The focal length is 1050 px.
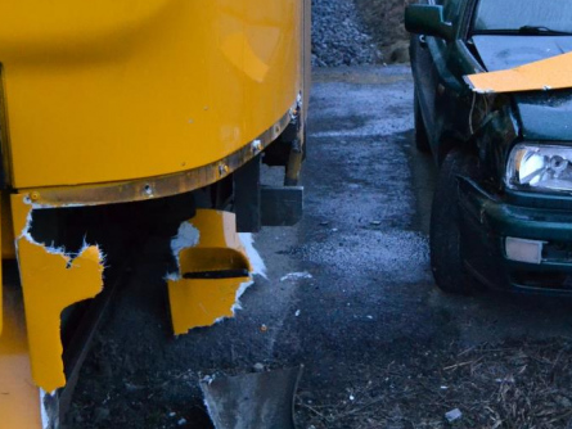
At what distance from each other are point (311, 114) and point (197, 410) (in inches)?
205

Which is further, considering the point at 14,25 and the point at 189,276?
the point at 189,276

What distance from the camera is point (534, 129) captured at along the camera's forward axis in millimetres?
3627

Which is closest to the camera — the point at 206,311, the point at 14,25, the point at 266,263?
the point at 14,25

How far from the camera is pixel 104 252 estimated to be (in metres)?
3.11

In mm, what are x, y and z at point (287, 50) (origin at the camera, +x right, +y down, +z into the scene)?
(5, -428, 2760)

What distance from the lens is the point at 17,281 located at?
2.49m

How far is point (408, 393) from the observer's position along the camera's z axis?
12.4ft

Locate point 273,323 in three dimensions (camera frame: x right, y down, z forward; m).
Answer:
(-0.05, 0.44, 4.33)

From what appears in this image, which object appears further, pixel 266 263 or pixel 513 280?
pixel 266 263

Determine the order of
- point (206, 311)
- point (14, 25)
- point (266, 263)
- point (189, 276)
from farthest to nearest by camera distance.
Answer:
1. point (266, 263)
2. point (206, 311)
3. point (189, 276)
4. point (14, 25)

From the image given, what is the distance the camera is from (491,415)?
141 inches

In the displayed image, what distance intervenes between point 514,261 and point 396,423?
699 millimetres

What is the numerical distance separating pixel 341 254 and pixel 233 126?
2.90 m

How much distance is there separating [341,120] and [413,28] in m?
3.15

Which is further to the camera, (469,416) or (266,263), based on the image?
(266,263)

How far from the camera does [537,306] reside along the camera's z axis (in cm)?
436

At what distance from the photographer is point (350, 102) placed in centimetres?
915

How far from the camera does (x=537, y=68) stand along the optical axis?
405 centimetres

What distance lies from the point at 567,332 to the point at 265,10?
225 cm

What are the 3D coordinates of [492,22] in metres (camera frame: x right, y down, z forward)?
(0.93, -0.87, 4.67)

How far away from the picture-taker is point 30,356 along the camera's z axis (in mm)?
2335

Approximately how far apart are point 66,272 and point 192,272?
118cm
